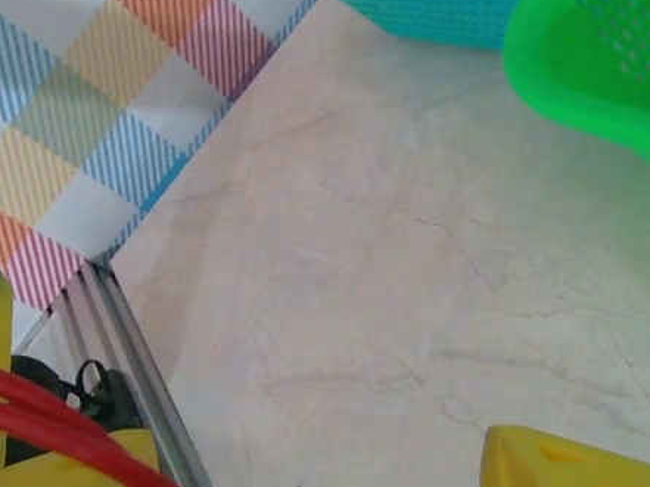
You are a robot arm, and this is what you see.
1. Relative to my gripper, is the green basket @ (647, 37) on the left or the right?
right
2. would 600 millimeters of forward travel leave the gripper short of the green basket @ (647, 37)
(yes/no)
No.
